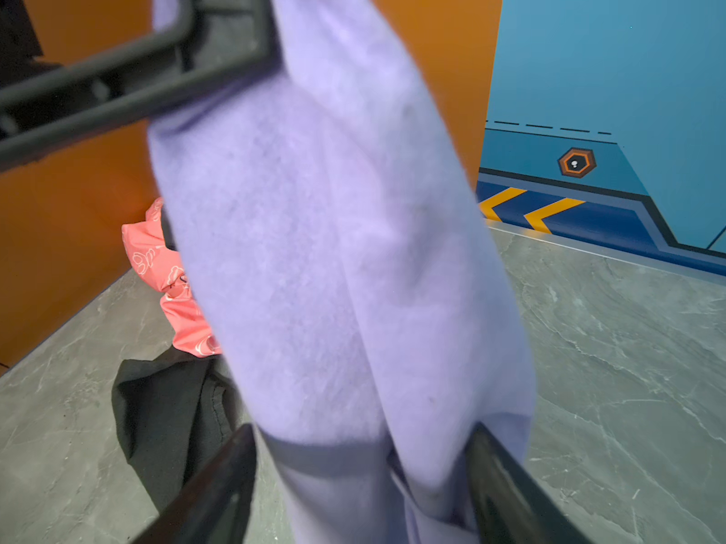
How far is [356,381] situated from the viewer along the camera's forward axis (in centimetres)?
7.9

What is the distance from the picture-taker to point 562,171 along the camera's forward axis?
18.16 inches

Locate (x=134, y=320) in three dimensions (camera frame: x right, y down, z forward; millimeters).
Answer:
(-400, 79, 534)

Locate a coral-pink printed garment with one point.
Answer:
[172, 282]

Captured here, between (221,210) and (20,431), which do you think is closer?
(221,210)

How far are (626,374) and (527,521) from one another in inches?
16.29

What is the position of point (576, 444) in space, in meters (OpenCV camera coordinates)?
(0.227, 0.171, 0.328)

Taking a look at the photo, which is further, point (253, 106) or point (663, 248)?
point (663, 248)

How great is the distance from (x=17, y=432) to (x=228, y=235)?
2.074ft

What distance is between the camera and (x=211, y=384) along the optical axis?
42.3 cm

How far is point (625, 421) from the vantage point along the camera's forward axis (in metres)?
0.334

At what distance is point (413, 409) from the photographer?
3.00 inches

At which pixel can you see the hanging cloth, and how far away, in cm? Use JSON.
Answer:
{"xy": [336, 259], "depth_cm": 6.8}

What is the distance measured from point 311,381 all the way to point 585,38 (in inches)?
18.86

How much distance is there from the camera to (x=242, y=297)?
0.236ft

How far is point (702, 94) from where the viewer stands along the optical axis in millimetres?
335

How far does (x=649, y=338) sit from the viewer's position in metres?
0.383

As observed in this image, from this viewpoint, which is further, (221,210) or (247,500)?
(247,500)

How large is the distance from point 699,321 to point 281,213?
0.551m
